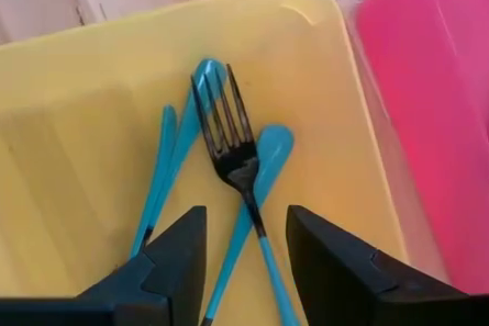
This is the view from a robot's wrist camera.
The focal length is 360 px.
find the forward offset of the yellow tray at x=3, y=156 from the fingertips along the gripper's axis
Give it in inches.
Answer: About 3.1 inches.
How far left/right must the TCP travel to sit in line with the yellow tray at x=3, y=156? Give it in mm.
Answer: Left by 125 millimetres.
